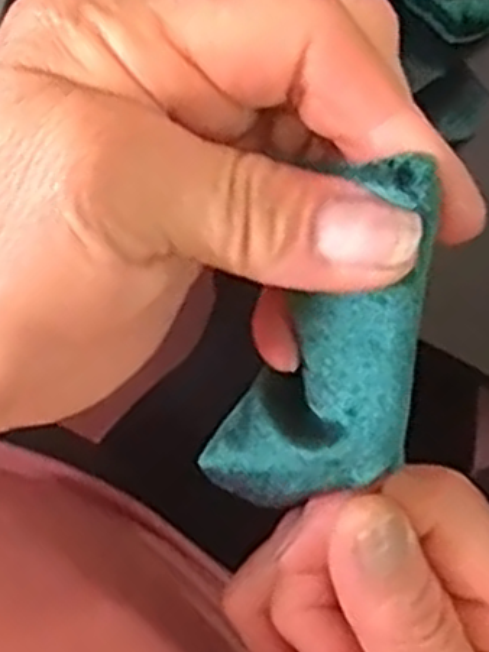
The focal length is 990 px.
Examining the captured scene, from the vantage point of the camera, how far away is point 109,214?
168 millimetres

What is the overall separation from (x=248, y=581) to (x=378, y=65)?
0.162 meters

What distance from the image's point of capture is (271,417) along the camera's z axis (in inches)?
9.24

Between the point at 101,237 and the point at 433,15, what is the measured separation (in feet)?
0.485

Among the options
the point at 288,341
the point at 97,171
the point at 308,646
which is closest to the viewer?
the point at 97,171

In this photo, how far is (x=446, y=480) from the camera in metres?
0.250

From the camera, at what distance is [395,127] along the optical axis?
18.0 centimetres

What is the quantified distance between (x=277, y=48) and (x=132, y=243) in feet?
0.145

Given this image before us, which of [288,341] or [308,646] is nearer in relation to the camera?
[288,341]

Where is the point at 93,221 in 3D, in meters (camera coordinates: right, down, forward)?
(-0.026, -0.018, 0.167)

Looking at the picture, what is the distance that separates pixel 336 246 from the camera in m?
0.181

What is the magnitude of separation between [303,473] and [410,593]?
3.6 cm

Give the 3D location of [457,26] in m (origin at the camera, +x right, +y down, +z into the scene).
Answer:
(0.060, -0.084, 0.277)

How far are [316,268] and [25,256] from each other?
0.173 feet

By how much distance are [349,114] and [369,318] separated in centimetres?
4.2

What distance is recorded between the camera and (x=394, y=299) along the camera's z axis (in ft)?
0.643

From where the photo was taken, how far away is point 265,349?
0.220 m

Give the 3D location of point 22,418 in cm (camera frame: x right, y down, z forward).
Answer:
(-4.8, 2.0, 21.1)

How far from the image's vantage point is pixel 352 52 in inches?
6.93

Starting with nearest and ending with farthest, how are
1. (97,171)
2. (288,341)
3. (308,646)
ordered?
(97,171) → (288,341) → (308,646)

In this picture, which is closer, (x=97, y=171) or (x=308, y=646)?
(x=97, y=171)

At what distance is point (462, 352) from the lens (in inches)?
20.65
